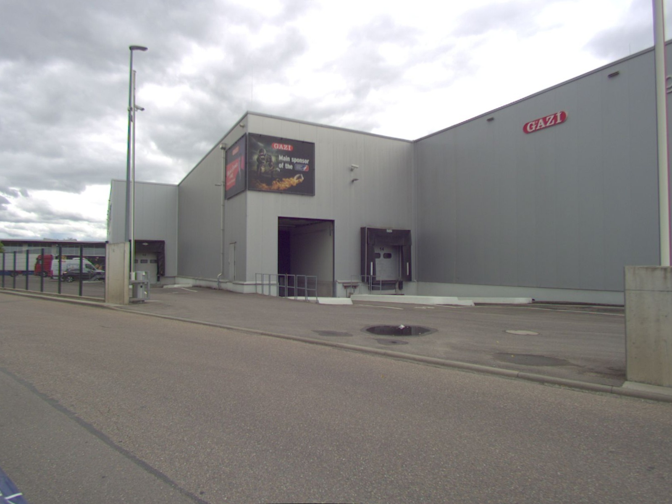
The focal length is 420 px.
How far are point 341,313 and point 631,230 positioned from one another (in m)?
12.4

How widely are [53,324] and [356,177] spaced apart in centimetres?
1861

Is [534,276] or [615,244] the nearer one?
[615,244]

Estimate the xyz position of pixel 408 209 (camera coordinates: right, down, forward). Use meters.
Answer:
(4.70, -2.70, 27.55)

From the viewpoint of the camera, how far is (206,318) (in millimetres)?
10676

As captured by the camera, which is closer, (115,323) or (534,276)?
(115,323)

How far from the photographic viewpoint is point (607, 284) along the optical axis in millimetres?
17646

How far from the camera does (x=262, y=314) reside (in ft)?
39.1

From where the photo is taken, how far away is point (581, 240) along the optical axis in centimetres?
1854

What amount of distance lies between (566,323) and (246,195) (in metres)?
15.9

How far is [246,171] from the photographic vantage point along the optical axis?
22.0 m

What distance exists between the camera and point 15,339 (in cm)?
800

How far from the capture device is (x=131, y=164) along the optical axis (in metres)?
14.5

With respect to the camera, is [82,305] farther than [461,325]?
Yes

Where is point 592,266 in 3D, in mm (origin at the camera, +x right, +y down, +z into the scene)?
(10661, 585, 18140)

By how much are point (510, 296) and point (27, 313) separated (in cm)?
2034

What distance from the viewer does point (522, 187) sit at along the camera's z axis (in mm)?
21010

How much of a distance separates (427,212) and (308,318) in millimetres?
17367

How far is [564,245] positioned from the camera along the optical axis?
19.2 meters

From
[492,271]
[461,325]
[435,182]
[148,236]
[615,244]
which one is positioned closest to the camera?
[461,325]

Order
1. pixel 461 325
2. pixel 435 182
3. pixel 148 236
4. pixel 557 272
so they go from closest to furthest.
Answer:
pixel 461 325, pixel 557 272, pixel 435 182, pixel 148 236

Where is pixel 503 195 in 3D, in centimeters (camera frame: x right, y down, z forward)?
(851, -278, 2189)

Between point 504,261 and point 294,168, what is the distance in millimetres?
12068
